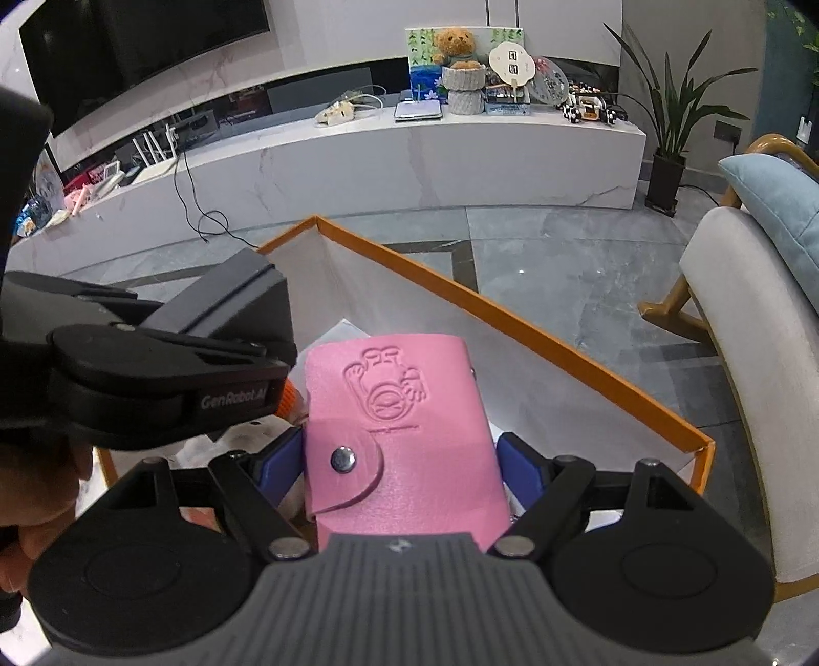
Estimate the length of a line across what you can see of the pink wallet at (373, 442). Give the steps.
Physical span ≈ 6.5 cm
Edges: (305, 442), (492, 442)
Apparent span = 492 - 305 = 187 px
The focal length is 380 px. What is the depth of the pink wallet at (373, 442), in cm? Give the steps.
Distance = focal length * physical span / apparent span = 380 * 6.5 / 187 = 13.2 cm
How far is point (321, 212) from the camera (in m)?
1.26
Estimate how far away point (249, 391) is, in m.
0.12
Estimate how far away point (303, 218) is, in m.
1.27
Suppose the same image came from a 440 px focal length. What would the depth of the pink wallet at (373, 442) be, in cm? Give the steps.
Distance = focal length * physical span / apparent span = 440 * 6.5 / 187 = 15.3 cm
